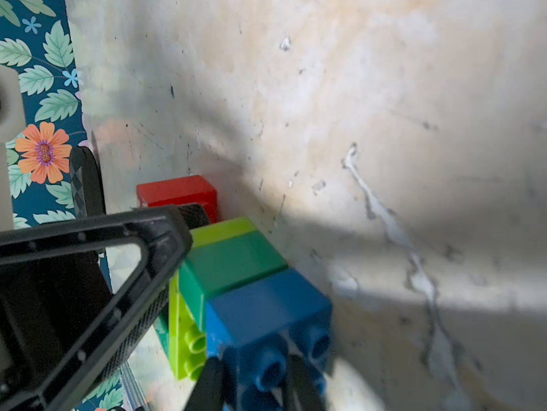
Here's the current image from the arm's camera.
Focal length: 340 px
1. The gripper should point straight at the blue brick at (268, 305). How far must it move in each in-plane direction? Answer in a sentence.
The lateral and vertical move bringing the gripper in line with the blue brick at (268, 305) is 0.006 m to the right and 0.016 m up.
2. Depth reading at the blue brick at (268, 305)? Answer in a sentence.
The camera is separated from the blue brick at (268, 305) by 0.095 m.
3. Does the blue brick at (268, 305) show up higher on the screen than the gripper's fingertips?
Yes.
